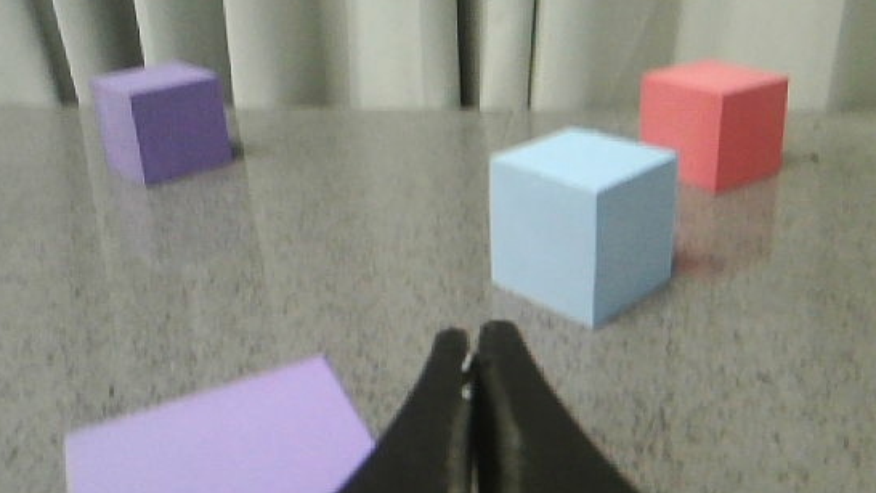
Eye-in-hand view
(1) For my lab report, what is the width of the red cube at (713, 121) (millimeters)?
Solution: 85 millimeters wide.
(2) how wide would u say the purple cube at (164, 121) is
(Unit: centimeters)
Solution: Roughly 8.2 centimeters.
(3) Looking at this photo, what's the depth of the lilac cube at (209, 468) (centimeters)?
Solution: Roughly 17.0 centimeters.
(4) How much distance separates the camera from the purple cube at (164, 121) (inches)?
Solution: Somewhere near 19.6 inches.
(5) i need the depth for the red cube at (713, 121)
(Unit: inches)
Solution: I'd say 17.9 inches.
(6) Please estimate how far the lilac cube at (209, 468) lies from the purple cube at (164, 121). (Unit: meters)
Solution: They're about 0.367 meters apart.
